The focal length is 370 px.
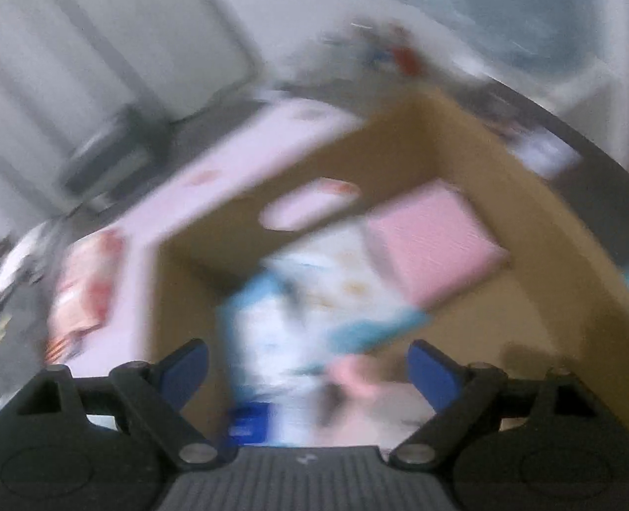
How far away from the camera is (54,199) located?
2.334 meters

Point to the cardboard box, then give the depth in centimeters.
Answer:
(564,264), 18.4 centimeters

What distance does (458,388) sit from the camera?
84 millimetres

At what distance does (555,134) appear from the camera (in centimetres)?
37.8

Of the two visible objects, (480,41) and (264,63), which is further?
(264,63)

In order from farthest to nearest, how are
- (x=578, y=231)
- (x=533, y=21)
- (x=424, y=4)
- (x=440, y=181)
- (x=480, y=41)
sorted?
(x=424, y=4)
(x=480, y=41)
(x=533, y=21)
(x=440, y=181)
(x=578, y=231)

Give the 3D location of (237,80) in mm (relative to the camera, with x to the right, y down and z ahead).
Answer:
(-488, -1131, 2144)

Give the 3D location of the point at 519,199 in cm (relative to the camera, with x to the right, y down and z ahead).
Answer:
(13.7, -3.7, 21.7)

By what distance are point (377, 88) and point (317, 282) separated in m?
1.349

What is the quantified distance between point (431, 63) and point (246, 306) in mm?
1440

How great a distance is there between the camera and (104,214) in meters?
1.829

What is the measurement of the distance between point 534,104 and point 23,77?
271.3cm

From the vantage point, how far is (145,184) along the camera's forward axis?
1810 mm

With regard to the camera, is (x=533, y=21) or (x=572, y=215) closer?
(x=572, y=215)

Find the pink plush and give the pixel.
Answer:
[361, 377]

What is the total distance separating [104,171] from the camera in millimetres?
1677

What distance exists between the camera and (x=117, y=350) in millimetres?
451

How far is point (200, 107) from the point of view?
221.0 centimetres

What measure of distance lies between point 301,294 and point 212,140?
68.57 inches
